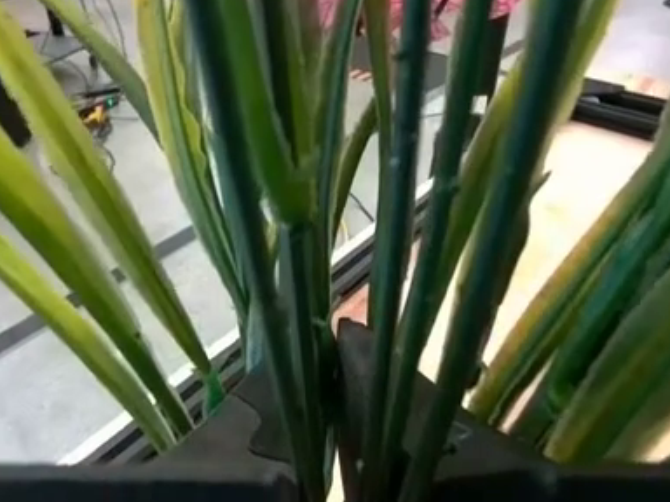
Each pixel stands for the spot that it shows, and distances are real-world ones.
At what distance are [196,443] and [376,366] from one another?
0.093ft

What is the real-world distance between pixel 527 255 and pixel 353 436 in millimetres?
425

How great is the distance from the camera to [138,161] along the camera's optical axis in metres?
2.22

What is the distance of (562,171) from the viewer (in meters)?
0.58

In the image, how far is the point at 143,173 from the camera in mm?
2152

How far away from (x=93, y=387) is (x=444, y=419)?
1.46 meters

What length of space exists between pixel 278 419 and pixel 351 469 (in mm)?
21

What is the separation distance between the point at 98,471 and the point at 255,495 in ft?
0.03

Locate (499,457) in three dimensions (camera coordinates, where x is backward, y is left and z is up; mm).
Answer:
(-61, -17, -22)

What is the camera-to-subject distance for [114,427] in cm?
31.2

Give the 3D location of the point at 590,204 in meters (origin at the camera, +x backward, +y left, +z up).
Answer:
(-0.537, -0.227, 0.042)

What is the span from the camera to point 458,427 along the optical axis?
2.69 inches

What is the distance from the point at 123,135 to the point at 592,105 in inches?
84.59

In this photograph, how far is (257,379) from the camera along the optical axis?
0.08m

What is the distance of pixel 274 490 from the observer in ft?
0.11

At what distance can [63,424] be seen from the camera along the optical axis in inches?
49.77

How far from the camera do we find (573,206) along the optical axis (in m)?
0.53

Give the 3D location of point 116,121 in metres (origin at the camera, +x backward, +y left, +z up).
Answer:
(-2.507, 1.015, 0.602)
